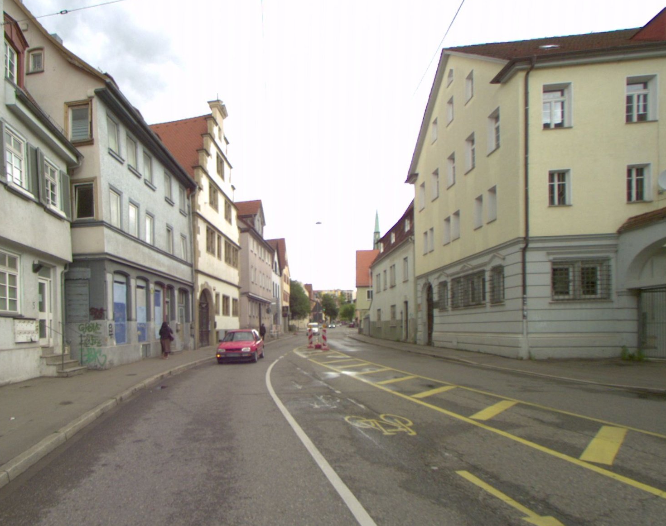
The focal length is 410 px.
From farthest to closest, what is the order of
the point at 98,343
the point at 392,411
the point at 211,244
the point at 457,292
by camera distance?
the point at 211,244
the point at 457,292
the point at 98,343
the point at 392,411

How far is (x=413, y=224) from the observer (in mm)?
32564

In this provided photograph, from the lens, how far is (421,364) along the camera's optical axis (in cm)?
1783

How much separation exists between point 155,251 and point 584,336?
17062mm

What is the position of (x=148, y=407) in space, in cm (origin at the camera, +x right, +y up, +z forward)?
(-384, -298, 769)

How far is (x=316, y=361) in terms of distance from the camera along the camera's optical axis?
1845 centimetres

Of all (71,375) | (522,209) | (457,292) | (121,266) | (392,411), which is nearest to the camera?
(392,411)

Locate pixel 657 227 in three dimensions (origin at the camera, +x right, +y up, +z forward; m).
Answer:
(10.09, 0.88, 16.66)

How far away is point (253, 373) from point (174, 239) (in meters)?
9.50

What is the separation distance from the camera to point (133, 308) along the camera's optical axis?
47.8 feet

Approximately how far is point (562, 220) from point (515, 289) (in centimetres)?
280

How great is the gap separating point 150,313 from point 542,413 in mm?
13906

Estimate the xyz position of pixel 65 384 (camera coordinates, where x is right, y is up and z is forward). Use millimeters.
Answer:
(-7048, -3134, 9333)

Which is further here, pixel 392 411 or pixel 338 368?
pixel 338 368

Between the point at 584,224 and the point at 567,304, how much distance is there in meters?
2.91

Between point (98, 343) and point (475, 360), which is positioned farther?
point (475, 360)

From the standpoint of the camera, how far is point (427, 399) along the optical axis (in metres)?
9.36

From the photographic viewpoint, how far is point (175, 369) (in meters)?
13.8

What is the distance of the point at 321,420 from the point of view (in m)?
7.15

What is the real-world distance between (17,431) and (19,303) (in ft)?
18.6

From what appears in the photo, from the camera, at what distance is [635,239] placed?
57.1ft

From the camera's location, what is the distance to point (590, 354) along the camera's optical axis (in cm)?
1725

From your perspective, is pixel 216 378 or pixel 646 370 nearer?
pixel 216 378
